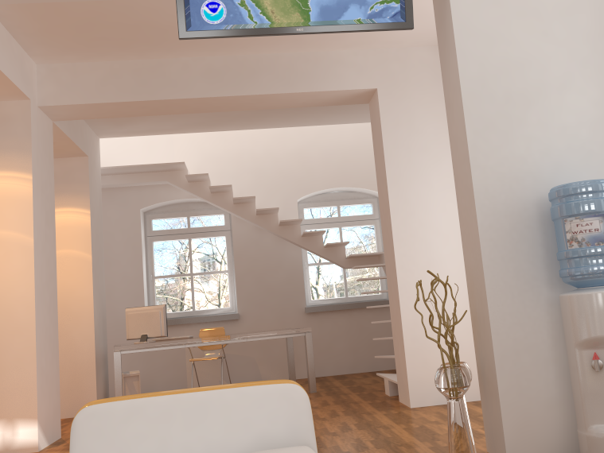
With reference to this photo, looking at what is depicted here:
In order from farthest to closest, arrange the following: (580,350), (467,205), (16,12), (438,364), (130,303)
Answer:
1. (130,303)
2. (438,364)
3. (16,12)
4. (467,205)
5. (580,350)

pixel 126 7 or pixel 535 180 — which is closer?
pixel 535 180

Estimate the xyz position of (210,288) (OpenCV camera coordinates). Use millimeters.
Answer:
(-1583, 1079, 12369)

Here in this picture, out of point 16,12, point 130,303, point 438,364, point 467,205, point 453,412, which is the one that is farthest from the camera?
point 130,303

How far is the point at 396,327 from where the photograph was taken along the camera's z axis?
22.0 ft

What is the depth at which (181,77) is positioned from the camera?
660 centimetres

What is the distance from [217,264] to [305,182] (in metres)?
2.74

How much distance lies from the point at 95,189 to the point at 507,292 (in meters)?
6.05

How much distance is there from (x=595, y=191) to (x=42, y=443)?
483 cm

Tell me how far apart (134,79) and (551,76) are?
3.89 metres

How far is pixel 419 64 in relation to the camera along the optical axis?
678 cm

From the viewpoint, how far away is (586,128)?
4221mm

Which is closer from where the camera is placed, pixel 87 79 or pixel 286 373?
pixel 87 79

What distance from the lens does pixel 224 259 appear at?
40.9 ft

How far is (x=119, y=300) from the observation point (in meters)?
10.2

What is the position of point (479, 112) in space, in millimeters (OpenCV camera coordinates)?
(1068, -687, 4187)

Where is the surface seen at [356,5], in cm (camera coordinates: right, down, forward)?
(33, -131, 412)

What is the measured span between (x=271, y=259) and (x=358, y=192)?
1.76 meters

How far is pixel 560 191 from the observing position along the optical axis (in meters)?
3.81

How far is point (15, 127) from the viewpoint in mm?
6237

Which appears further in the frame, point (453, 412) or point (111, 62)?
point (111, 62)

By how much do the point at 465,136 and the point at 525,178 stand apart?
0.44 metres

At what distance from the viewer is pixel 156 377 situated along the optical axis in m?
10.1
